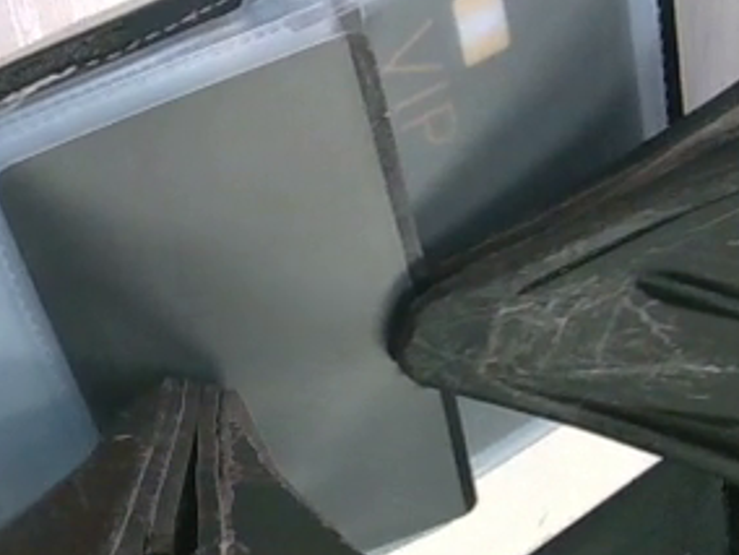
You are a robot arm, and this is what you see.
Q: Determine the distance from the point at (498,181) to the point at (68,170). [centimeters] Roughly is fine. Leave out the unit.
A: 7
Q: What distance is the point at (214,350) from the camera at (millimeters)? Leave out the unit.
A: 149
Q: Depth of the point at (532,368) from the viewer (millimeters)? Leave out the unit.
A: 155
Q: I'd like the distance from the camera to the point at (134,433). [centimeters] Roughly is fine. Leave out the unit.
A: 11
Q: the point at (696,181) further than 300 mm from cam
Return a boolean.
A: false
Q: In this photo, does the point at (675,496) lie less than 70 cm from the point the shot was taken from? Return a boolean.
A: true
